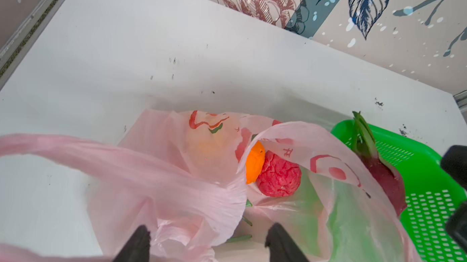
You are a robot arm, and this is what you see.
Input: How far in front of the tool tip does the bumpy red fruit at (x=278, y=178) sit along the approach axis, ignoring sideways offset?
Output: Approximately 20.1 cm.
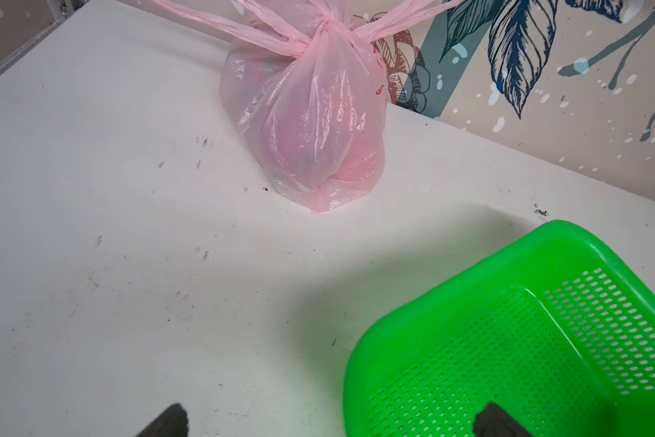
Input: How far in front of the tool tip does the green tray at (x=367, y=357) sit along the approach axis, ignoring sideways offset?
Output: Approximately 9.7 cm.
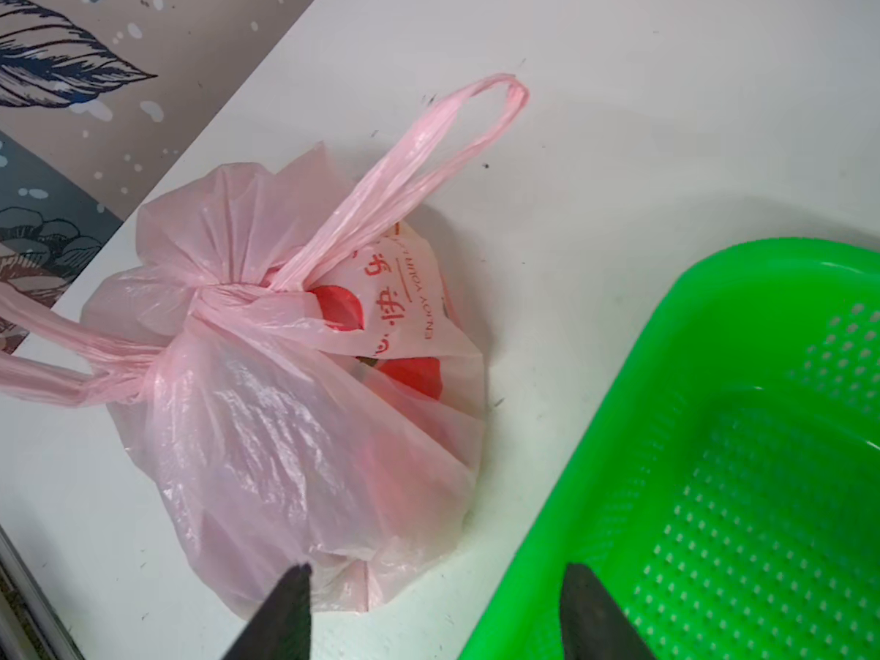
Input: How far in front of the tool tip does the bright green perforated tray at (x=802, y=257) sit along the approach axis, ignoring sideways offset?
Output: Approximately 15.0 cm.
